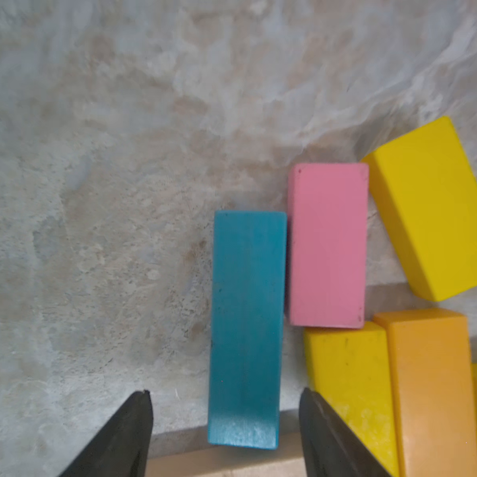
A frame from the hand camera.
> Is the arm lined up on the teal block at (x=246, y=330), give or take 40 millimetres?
yes
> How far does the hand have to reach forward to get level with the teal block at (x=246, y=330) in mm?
19 millimetres
